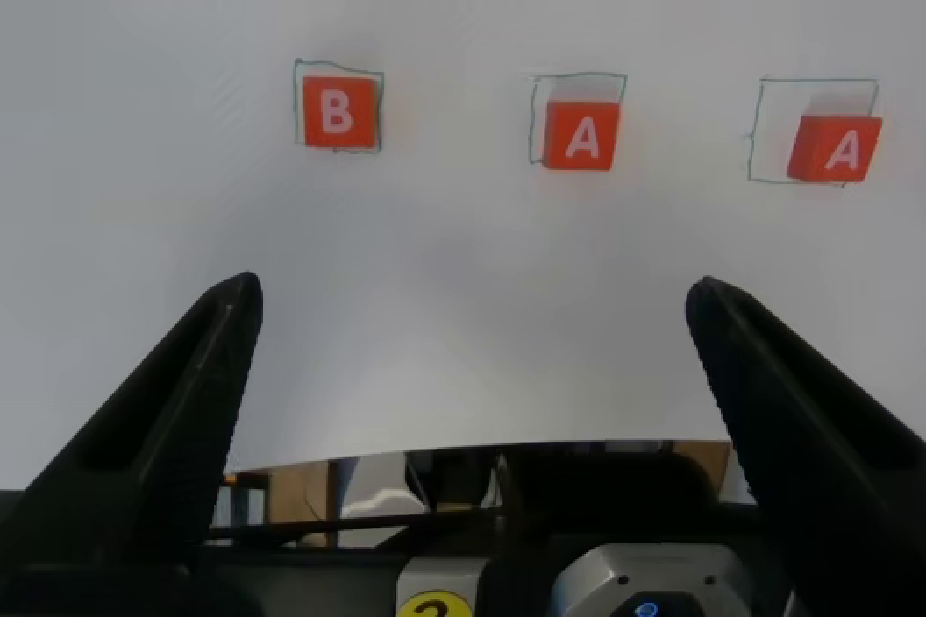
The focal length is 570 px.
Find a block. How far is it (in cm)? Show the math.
Location: (835, 139)
Opposite edges: (834, 116), (834, 181)
Apparent size = 181 - 116 = 65 px
Real size ≈ 3.0 cm
Depth = focal length × real size / apparent size = 570 × 3.0 / 65 = 26.3 cm
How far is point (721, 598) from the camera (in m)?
0.379
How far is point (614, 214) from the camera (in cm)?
28.4
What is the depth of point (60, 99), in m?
0.252
